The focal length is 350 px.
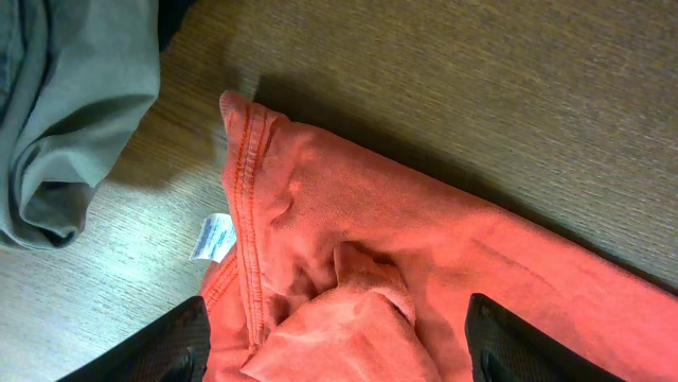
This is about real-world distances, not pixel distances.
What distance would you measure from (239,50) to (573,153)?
170mm

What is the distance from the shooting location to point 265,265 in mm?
176

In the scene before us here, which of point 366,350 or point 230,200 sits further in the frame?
point 366,350

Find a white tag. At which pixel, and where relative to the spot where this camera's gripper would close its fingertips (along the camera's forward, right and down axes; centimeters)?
(215, 236), offset (10.4, -7.2, -0.8)

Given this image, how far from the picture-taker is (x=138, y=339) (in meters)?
0.069

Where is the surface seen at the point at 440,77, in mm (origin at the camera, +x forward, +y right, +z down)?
(162, 47, -54)

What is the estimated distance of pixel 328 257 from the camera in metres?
0.172

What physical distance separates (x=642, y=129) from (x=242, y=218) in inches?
7.43

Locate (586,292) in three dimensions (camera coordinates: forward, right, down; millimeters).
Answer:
(176, 127, 52)

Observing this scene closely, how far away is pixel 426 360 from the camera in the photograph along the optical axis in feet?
0.599

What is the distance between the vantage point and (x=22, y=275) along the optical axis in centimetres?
24.2

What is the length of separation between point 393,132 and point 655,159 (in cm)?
12.0

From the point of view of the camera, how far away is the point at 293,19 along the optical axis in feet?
0.544

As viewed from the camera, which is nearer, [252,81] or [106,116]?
[106,116]

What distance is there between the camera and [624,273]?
0.170 metres

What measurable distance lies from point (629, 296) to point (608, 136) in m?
0.083

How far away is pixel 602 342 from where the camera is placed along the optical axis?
0.182 metres

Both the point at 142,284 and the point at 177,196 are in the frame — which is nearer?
the point at 177,196
